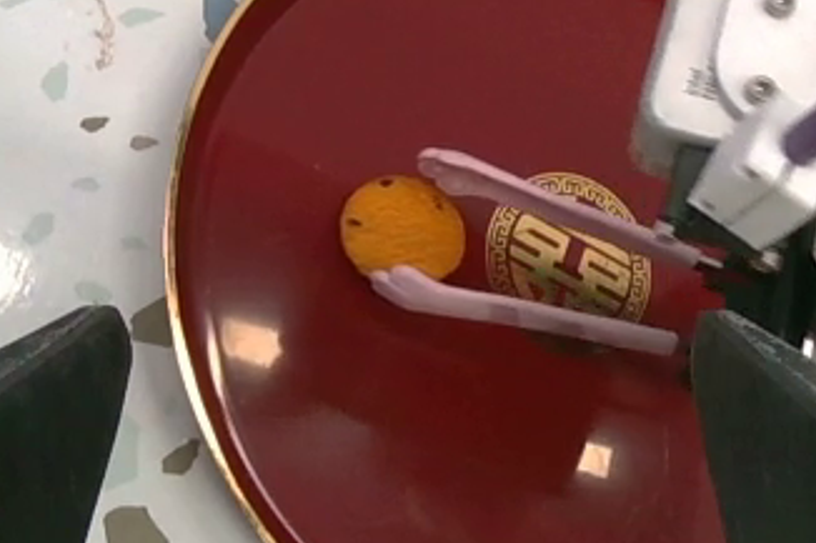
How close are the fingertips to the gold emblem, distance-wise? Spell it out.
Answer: Twenty-two centimetres.
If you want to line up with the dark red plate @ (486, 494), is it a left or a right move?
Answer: Right.
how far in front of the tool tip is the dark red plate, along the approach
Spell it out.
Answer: Six centimetres.
